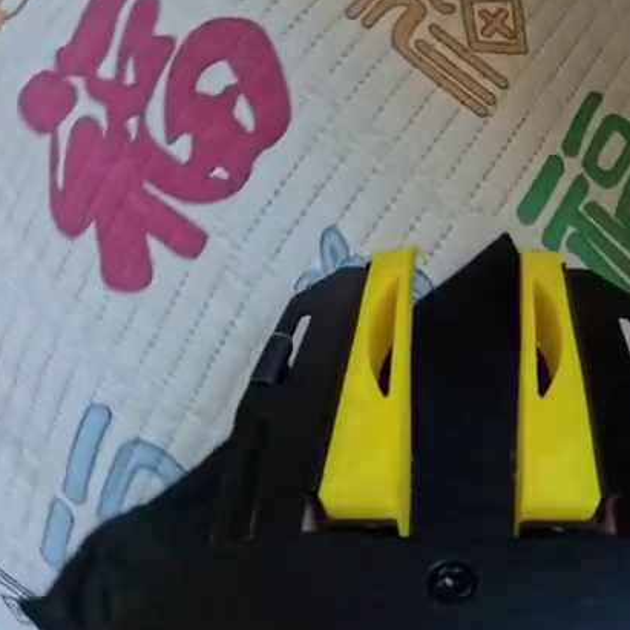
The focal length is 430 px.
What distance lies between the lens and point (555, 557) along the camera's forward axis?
0.047m

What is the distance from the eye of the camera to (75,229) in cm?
15.8

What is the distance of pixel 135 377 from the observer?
16.4 cm

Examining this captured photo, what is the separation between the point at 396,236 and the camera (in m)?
0.153

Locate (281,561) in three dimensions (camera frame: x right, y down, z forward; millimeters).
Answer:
(-7, 35, 59)

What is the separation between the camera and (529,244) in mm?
152

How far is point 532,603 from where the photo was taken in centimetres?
4.4

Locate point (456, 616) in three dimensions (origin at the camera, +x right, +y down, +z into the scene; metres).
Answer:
(0.014, 0.039, 0.046)

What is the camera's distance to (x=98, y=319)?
0.162 m

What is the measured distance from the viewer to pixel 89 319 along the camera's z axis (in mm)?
162

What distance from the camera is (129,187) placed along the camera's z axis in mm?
154
